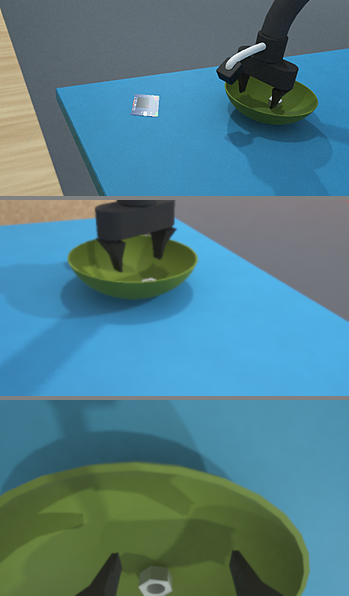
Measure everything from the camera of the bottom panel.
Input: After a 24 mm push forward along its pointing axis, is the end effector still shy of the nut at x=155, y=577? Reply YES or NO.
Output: NO
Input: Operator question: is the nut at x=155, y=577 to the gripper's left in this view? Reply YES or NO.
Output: YES
